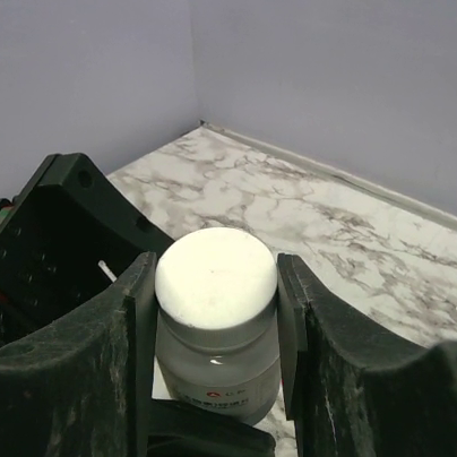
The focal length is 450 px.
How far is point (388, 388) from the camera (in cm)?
4.9
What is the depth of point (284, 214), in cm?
69.8
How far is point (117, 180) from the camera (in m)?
0.781
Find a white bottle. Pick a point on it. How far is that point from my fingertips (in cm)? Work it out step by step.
Where the fingertips would meet: at (220, 262), depth: about 14.9 cm
White bottle: at (217, 341), depth: about 13.0 cm
Ahead = object depth - fingertip depth = 13.0 - 14.9 = -1.9 cm
Right of the fingertips: about 0.0 cm
Down from the fingertips: about 2.1 cm
Total distance = sqrt(ahead^2 + right^2 + down^2) = sqrt((-1.9)^2 + 0.0^2 + 2.1^2) = 2.8 cm
